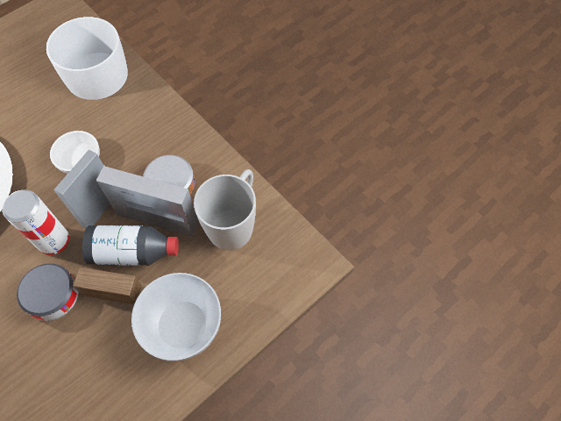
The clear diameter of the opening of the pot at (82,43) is 12.3 cm.
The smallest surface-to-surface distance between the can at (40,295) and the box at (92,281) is 0.6 cm.
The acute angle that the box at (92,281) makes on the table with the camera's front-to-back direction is 81°.
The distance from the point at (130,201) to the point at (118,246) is 7.2 cm.
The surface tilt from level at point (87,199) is 90°.
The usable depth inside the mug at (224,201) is 9.8 cm.
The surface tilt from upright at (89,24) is 1°.
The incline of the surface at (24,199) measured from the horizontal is 0°.
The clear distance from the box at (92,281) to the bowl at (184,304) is 2.0 cm.
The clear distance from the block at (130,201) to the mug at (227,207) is 0.9 cm.
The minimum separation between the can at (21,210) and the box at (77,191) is 2.3 cm.
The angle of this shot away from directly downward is 27°.
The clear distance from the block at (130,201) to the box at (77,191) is 1.7 cm.
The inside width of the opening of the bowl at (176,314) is 12.5 cm.
